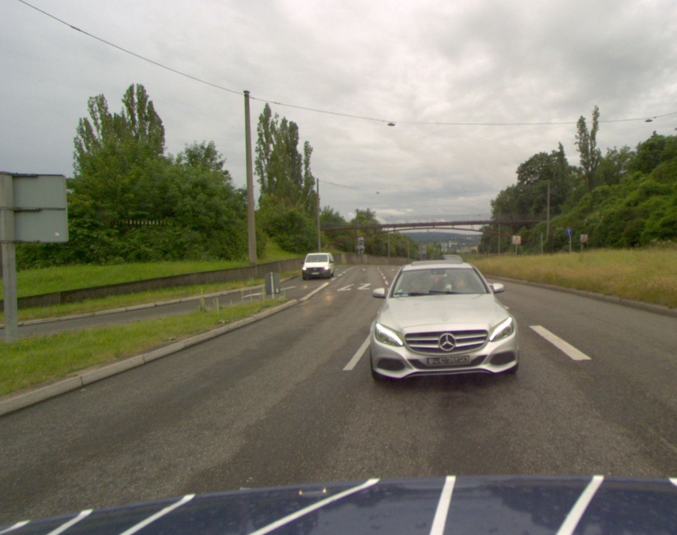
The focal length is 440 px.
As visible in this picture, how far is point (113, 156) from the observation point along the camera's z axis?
36267 mm

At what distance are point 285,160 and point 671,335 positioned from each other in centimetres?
7396

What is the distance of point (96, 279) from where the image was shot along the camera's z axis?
24.6m

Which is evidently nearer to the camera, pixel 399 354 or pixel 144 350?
pixel 399 354

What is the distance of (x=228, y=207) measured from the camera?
34397 millimetres

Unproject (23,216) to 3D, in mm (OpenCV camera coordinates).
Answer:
(-6526, -1140, 11655)

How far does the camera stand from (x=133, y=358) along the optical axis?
8279mm

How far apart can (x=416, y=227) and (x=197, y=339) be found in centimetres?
7032

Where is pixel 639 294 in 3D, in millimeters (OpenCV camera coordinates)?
(8039, 743, 10089)

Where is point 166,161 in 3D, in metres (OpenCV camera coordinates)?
(-12.32, -8.21, 37.99)

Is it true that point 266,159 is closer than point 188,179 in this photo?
No

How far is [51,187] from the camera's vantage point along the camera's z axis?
11.5 meters

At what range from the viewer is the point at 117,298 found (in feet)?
74.0

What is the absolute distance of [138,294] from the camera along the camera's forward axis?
2297 centimetres

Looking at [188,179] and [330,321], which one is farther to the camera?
[188,179]

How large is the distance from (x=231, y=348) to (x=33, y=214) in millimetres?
5754

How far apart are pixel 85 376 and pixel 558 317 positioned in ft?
29.7

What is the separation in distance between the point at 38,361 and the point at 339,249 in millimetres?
73568

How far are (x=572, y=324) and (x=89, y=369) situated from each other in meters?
8.63

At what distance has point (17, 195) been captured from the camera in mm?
11643

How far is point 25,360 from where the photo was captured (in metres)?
8.76

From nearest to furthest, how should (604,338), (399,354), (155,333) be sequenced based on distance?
(399,354) → (604,338) → (155,333)

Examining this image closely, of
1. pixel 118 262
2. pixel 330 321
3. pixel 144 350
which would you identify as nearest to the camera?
pixel 144 350
